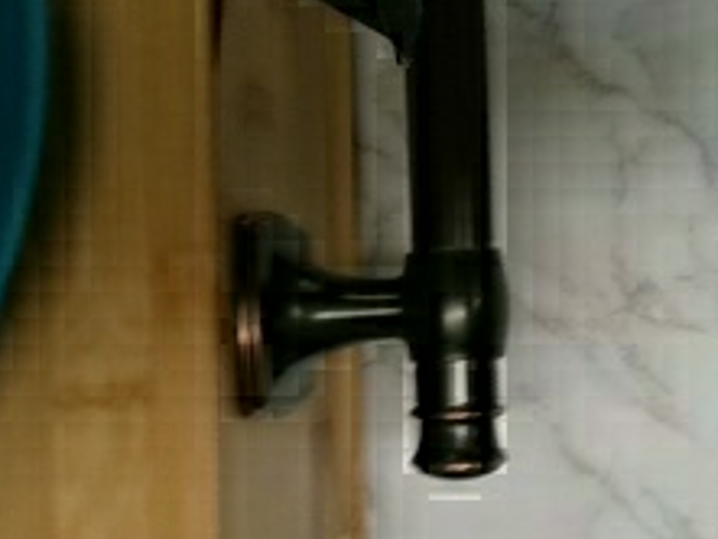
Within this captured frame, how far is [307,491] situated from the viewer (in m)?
0.289

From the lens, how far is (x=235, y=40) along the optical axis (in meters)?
0.248

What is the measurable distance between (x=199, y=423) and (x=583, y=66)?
0.609ft

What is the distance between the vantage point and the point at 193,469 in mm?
220

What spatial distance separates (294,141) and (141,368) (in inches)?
3.64

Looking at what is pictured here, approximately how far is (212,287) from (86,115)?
0.047m

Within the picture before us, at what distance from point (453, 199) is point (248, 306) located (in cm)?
5.6

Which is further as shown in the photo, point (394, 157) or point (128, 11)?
point (394, 157)

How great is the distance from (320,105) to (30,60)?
0.119 m

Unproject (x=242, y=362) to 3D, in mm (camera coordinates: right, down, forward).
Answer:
(-27, 22, 239)

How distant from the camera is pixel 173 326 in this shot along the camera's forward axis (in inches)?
8.71

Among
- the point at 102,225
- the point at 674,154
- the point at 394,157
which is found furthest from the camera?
the point at 394,157

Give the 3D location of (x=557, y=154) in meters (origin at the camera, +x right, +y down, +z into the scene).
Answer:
(0.067, -0.039, 0.332)

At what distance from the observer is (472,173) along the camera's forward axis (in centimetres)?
24.7

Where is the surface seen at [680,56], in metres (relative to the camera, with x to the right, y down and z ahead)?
(0.106, -0.070, 0.322)

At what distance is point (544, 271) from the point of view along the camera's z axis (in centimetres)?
33.3

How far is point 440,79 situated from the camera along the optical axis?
0.816 feet

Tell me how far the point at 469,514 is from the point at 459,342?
0.370 ft

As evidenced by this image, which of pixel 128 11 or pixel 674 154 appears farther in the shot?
pixel 674 154

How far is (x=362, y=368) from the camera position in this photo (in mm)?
342

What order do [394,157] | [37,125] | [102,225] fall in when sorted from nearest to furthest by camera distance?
[37,125]
[102,225]
[394,157]

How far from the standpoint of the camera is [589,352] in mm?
328

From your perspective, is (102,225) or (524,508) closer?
(102,225)
